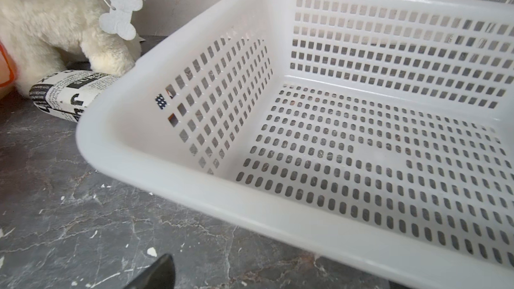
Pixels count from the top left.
Input: What's the camera depth reading for the white plush dog?
Output: 226mm
Input: What's the camera depth reading for the white basket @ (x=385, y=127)?
Output: 232mm
Input: I need to line up with the white basket. How far sideways?
Output: right 106mm
